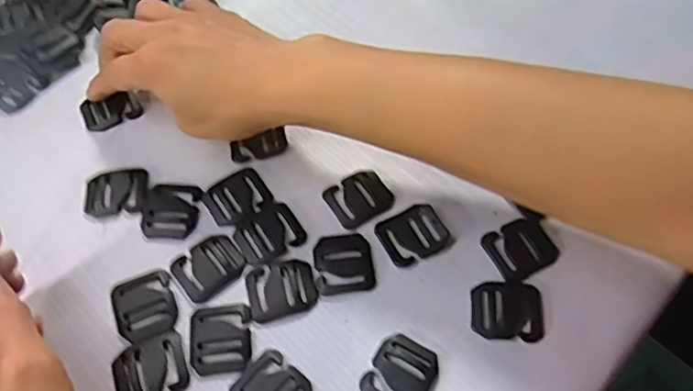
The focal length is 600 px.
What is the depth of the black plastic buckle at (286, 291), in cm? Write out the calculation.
Endpoints: (248, 300), (314, 282)
Physical size ≈ 3.5 cm
Size in pixels = √((314 - 248)² + (300 - 282)²) = 68 px
Depth = focal length · physical size / size in pixels = 600 · 3.5 / 68 = 30.9 cm
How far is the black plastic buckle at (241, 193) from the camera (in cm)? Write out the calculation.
Endpoints: (210, 213), (262, 180)
Physical size ≈ 3.5 cm
Size in pixels = √((262 - 210)² + (213 - 180)²) = 62 px
Depth = focal length · physical size / size in pixels = 600 · 3.5 / 62 = 33.9 cm
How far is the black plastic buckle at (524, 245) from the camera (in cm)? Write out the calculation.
Endpoints: (504, 225), (537, 272)
Physical size ≈ 3.1 cm
Size in pixels = √((537 - 504)² + (272 - 225)²) = 57 px
Depth = focal length · physical size / size in pixels = 600 · 3.1 / 57 = 32.6 cm
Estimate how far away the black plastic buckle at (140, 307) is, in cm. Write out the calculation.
Endpoints: (115, 318), (174, 295)
Physical size ≈ 3.3 cm
Size in pixels = √((174 - 115)² + (318 - 295)²) = 63 px
Depth = focal length · physical size / size in pixels = 600 · 3.3 / 63 = 31.4 cm
